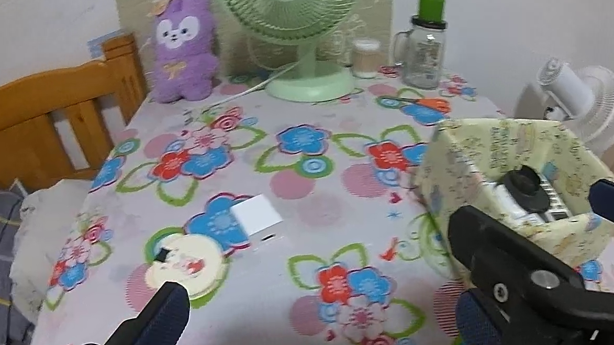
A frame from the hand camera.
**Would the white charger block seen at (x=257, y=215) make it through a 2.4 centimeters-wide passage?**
no

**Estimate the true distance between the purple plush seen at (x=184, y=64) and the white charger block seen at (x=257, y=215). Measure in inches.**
15.0

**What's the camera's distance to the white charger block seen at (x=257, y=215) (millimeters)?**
309

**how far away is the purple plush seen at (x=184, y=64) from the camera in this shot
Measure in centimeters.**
52.0

